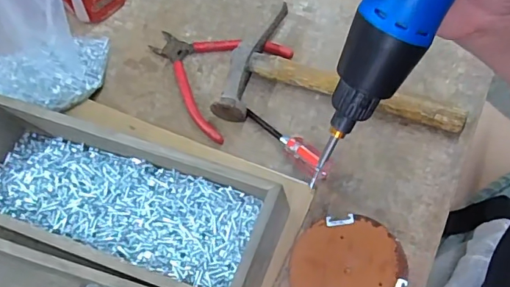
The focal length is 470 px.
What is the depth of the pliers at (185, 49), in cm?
49.2
